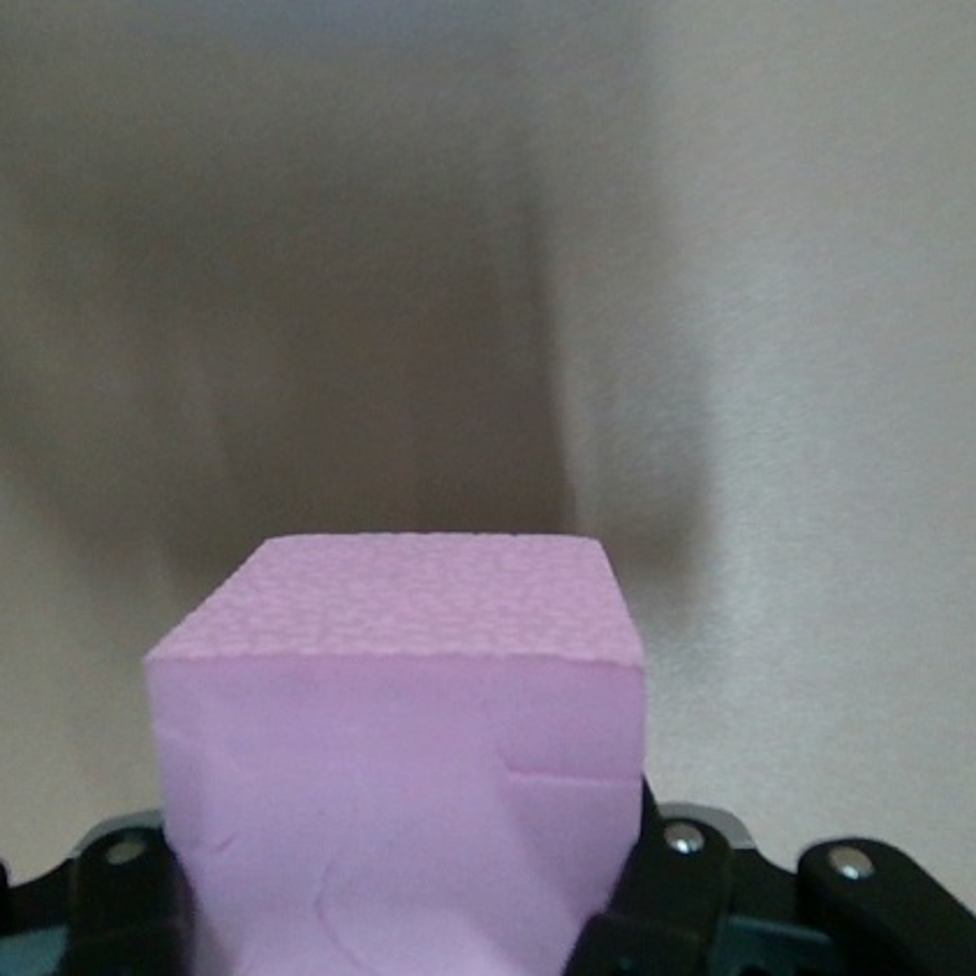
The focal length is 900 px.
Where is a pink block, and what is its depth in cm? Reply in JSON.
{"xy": [398, 720], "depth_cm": 10.5}
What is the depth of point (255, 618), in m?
0.118
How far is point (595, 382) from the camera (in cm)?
17.4
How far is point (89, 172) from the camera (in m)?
0.174
